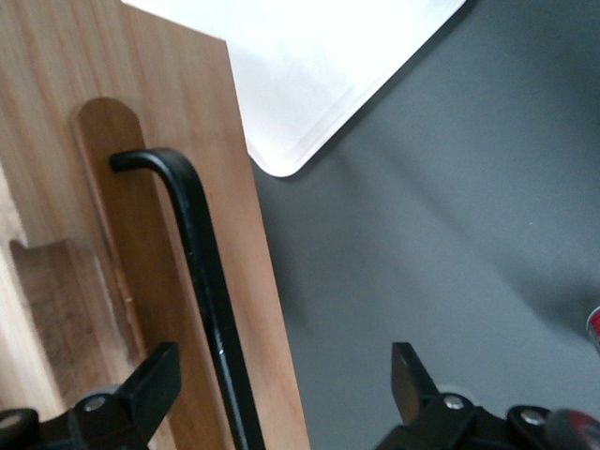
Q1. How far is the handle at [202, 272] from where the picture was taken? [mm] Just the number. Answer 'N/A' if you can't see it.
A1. 123

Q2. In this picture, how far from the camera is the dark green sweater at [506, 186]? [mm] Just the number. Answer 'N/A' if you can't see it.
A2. N/A

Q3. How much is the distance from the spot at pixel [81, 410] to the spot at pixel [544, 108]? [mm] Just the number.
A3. 354

